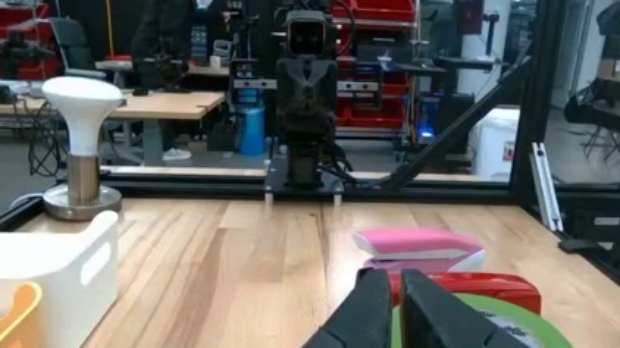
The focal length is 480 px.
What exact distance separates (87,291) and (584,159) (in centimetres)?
97.2

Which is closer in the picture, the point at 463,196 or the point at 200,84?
the point at 463,196

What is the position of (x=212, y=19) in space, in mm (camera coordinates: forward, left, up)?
(3881, 746, 1192)

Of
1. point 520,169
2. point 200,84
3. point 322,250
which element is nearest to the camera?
point 322,250

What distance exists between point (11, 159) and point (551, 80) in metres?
3.793

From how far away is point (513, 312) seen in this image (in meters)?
0.308

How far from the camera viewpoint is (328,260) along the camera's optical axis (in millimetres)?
556

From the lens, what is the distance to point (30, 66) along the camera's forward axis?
8.101 feet

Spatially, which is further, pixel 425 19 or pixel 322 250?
pixel 425 19

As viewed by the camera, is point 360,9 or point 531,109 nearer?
point 531,109

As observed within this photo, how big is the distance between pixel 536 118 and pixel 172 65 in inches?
90.60

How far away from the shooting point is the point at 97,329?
0.415 m

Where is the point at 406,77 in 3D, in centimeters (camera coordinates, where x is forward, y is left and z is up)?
(374.0, -76.2, 75.5)

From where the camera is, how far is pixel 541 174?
2.335 feet

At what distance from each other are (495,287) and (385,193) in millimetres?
379

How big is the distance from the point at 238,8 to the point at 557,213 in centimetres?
355.3

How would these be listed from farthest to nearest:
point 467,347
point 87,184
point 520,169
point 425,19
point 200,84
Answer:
1. point 425,19
2. point 200,84
3. point 520,169
4. point 87,184
5. point 467,347

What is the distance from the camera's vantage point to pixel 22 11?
3.018 meters

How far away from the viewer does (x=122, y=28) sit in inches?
147.51

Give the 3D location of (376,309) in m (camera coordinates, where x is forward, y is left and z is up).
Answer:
(0.080, -0.012, -0.023)

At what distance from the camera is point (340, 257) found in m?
0.561

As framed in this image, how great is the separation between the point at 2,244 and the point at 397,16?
391.4 cm

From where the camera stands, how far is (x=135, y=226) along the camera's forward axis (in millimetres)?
645
